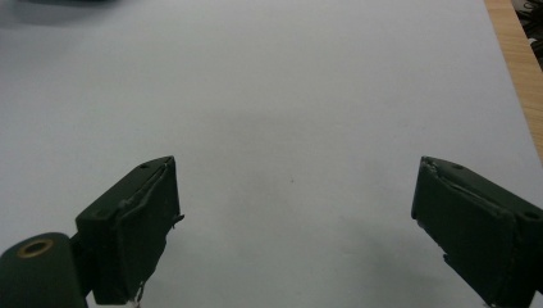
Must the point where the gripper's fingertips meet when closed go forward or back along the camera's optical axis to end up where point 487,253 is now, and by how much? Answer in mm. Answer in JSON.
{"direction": "back", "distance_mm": 49}

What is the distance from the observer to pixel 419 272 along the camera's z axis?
112mm

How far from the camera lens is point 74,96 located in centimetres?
17.5

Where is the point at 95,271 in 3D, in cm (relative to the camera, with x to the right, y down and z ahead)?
(-3.9, 2.6, 6.2)

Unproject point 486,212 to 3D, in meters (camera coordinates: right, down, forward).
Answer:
(0.049, 0.013, 0.063)

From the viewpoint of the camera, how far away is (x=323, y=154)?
0.146m

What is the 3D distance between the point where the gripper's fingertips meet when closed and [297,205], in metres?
0.025

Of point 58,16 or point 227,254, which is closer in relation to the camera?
point 227,254

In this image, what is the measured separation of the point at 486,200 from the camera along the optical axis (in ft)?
0.212

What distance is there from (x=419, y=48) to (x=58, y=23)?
281mm

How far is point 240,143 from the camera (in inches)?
5.96

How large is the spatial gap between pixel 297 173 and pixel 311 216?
0.023m

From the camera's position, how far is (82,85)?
0.594 ft

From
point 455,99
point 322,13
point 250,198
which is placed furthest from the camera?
point 322,13

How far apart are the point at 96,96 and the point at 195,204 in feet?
0.345

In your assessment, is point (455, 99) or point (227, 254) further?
point (455, 99)

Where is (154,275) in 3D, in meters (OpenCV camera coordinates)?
(-0.048, 0.050, 0.113)

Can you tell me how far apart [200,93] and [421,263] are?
0.148 metres

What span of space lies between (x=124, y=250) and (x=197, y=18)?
0.212 metres

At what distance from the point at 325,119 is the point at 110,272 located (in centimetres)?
12.7

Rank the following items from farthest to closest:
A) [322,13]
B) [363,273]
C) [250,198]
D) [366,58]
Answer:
1. [322,13]
2. [366,58]
3. [250,198]
4. [363,273]

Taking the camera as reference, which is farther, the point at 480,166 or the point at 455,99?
the point at 455,99

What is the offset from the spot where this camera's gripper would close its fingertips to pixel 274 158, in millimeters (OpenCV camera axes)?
(-7, -4, 33)

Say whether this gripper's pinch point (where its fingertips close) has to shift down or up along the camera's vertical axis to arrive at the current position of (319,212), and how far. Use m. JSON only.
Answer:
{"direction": "down", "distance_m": 0.020}

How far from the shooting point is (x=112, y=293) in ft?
0.209

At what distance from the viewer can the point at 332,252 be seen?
117 millimetres

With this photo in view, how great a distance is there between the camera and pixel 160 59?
0.640 feet
